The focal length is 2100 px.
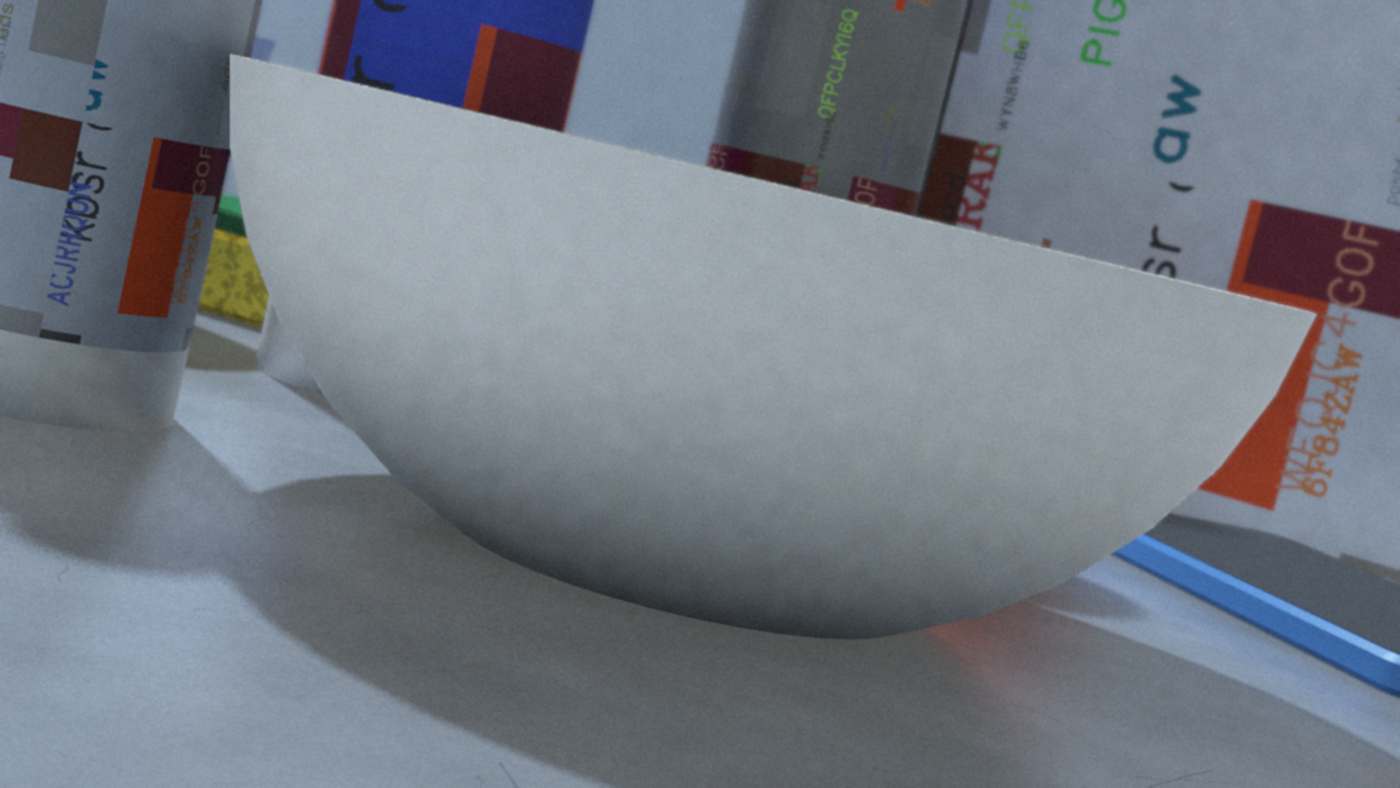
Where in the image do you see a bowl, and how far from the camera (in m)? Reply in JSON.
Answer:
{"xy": [729, 366], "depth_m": 0.287}

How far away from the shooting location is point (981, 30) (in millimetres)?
686

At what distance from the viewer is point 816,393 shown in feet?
0.95

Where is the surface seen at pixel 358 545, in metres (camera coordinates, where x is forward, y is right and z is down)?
(0.333, -0.054, 0.024)

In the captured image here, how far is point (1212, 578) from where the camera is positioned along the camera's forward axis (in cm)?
48.3

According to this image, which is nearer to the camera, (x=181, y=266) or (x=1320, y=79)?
(x=181, y=266)

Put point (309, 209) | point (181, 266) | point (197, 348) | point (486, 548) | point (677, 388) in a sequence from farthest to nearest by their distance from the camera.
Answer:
point (197, 348)
point (181, 266)
point (486, 548)
point (309, 209)
point (677, 388)

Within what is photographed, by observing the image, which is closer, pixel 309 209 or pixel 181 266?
pixel 309 209

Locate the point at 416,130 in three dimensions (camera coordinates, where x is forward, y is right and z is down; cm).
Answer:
(29.3, -4.0, -3.7)

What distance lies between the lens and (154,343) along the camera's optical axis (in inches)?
15.01

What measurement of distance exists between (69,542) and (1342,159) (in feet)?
1.44

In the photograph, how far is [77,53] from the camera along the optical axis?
361mm

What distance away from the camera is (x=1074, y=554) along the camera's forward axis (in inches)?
13.05

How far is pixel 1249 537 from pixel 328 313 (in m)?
0.32

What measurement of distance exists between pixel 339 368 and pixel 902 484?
0.09 meters

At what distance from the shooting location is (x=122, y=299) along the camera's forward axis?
0.37 m

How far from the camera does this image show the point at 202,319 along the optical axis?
0.56 m

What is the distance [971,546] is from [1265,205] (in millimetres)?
353
